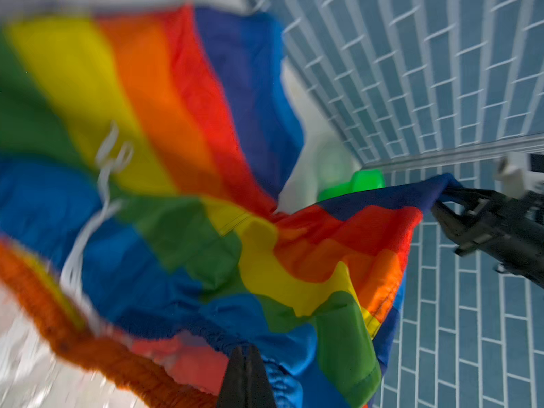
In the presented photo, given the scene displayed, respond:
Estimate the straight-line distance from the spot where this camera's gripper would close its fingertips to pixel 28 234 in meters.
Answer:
0.19

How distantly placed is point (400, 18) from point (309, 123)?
220 mm

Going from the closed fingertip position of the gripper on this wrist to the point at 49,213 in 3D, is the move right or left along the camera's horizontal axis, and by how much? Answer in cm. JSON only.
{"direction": "left", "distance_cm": 16.6}

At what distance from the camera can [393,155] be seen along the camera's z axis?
850 mm

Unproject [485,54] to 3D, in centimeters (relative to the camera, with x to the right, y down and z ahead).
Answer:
(39.1, -25.8, 50.0)

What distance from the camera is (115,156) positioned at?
21.6 cm

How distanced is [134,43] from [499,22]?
1.870 feet

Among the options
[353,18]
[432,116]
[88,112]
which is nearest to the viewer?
[88,112]

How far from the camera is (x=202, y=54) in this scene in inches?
12.04

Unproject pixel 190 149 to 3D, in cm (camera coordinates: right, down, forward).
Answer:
(-10.8, -6.5, 29.0)

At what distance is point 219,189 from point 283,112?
0.19 metres

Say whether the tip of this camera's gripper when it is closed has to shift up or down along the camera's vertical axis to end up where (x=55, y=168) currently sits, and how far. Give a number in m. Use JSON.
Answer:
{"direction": "up", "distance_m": 0.085}

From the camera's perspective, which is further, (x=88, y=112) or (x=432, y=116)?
(x=432, y=116)

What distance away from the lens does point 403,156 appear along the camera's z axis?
0.85 m

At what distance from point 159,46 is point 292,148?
0.26 metres

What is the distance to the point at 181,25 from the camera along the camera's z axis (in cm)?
28.0

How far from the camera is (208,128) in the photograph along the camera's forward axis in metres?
0.31

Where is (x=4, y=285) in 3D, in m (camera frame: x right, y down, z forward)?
(-0.201, 0.057, 0.145)

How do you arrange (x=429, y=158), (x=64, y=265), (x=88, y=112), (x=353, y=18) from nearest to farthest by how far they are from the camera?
(x=64, y=265), (x=88, y=112), (x=353, y=18), (x=429, y=158)

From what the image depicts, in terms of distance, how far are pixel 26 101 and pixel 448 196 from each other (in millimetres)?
472

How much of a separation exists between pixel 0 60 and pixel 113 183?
108 mm

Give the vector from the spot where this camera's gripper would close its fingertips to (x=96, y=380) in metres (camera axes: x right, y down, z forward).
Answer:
(-0.162, 0.108, 0.108)

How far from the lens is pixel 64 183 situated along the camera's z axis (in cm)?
17.3

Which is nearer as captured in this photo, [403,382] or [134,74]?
[134,74]

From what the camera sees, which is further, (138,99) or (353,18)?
(353,18)

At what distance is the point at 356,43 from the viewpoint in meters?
0.50

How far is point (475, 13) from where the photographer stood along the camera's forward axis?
0.44 meters
